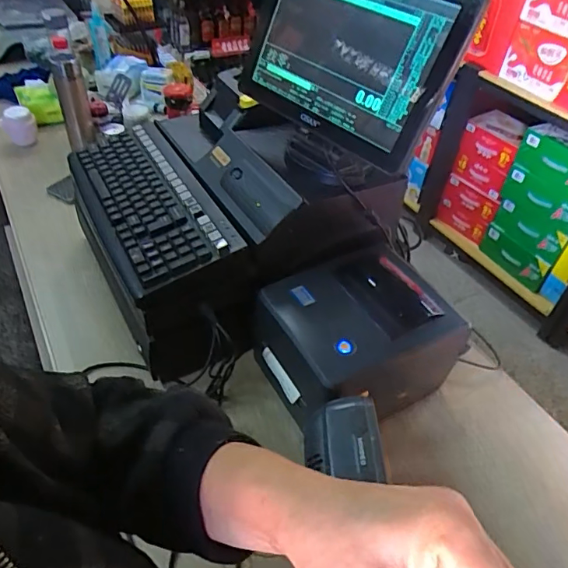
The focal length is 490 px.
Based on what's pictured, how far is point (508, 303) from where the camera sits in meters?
2.112

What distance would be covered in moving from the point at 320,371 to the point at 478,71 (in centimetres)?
170.6

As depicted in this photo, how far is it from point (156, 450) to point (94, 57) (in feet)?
4.803

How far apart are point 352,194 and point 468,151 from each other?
1626 mm

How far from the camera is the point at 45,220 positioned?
99.0 centimetres

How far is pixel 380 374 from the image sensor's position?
59.4cm

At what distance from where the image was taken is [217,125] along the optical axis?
2.721 feet

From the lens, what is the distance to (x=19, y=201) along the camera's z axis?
1.031 meters

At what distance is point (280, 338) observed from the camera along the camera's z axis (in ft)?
2.242

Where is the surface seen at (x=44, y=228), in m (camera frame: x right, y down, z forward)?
(-0.476, -0.111, 0.973)

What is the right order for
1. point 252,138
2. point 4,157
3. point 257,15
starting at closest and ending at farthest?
point 252,138, point 4,157, point 257,15

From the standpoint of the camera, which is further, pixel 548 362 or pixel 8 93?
pixel 548 362

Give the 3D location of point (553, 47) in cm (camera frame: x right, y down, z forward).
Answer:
(88.5, -77.5, 160.7)

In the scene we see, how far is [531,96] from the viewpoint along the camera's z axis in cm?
181.0

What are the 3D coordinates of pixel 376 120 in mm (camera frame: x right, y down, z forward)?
(112, -198, 595)

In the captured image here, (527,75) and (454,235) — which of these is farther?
(454,235)

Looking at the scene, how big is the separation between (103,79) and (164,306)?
1.008 m

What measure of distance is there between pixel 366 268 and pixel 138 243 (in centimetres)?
32.4

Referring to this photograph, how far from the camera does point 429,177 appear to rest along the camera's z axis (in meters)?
2.359

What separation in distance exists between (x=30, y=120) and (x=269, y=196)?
793 millimetres

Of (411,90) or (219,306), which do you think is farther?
(219,306)

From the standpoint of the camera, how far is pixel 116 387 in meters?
0.383

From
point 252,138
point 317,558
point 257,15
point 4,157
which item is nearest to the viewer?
point 317,558
